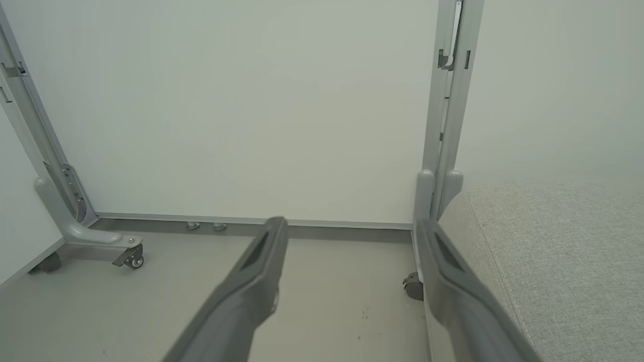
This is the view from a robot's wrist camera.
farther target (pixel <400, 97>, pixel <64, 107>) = pixel <64, 107>
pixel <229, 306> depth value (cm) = 7.7
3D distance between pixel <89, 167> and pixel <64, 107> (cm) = 16.8
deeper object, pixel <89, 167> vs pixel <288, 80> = pixel <89, 167>
